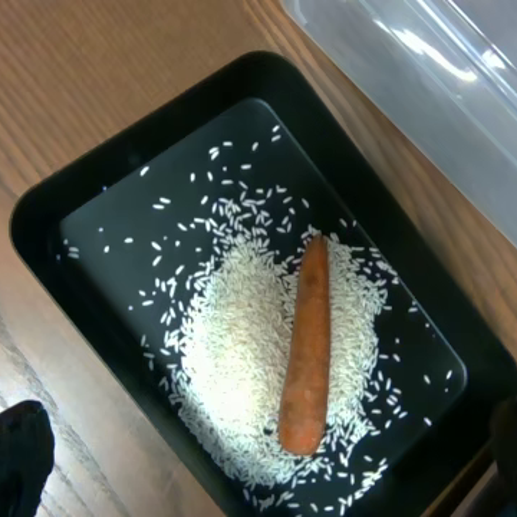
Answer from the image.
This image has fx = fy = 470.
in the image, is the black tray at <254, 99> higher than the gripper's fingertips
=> yes
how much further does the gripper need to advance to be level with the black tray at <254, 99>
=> 10 inches
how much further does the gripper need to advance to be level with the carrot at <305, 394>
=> 5 inches
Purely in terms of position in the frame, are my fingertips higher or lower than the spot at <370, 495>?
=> higher
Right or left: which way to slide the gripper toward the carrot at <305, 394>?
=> right
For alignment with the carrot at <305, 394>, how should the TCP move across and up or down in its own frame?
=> right by 1 inch, then down by 4 inches
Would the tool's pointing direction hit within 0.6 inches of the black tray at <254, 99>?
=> no
